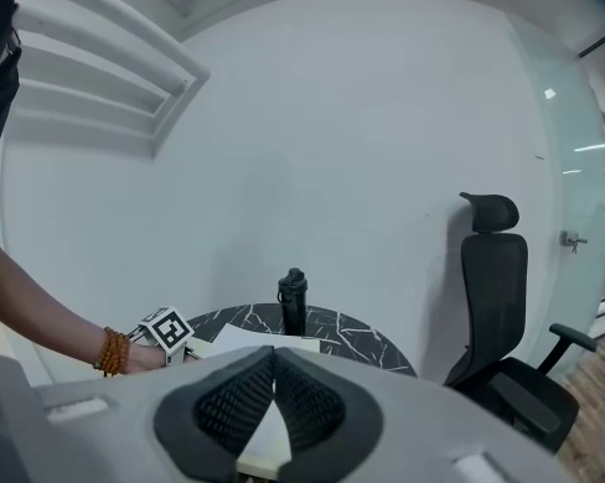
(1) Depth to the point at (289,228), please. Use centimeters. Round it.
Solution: 95 cm.
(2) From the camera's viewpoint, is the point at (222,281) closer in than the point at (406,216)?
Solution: Nope.
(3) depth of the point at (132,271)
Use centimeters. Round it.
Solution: 88 cm.
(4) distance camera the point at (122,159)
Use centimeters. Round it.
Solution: 82 cm.
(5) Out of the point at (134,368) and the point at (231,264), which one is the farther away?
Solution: The point at (231,264).
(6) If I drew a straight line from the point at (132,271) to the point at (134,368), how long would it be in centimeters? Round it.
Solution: 106 cm.
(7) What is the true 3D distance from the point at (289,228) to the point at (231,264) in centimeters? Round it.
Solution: 41 cm.
